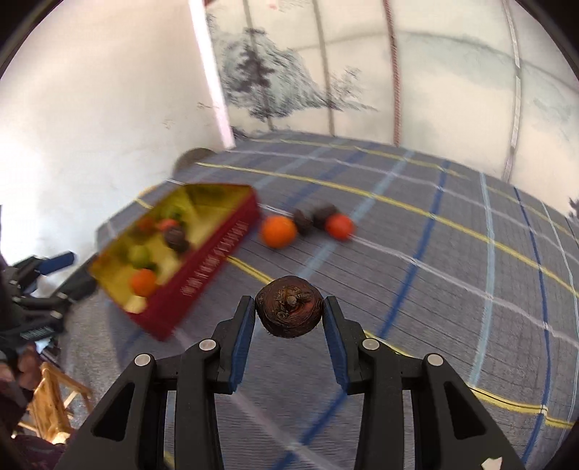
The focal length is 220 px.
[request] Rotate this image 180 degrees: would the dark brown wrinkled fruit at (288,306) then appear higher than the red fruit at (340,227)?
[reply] yes
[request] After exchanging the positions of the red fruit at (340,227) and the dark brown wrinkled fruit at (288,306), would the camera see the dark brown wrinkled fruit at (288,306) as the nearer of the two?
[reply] no
